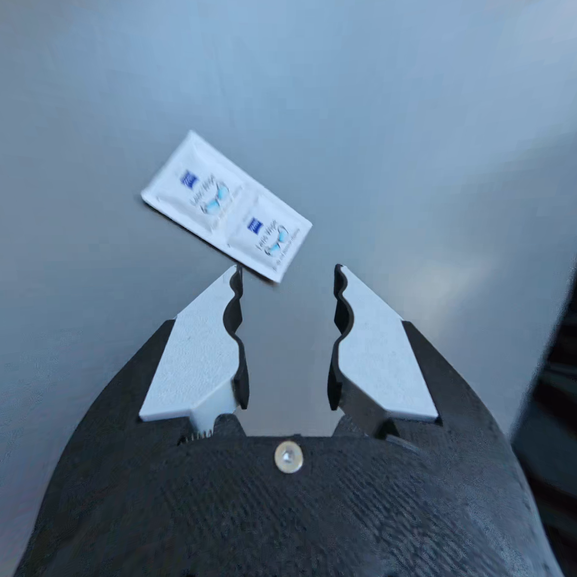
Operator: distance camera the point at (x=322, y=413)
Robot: Around 19.0 cm.
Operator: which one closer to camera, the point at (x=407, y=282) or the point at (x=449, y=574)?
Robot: It looks like the point at (x=449, y=574) is nearer.
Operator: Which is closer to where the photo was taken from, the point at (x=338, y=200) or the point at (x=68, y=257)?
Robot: The point at (x=68, y=257) is nearer the lens.
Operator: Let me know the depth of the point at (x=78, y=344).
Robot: I'd estimate 13.4 cm.
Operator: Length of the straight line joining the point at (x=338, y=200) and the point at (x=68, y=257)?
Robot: My estimate is 18.0 cm.
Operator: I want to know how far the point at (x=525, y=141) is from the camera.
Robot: It's 27.7 cm away.
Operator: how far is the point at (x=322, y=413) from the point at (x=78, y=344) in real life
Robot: It's about 16.8 cm.
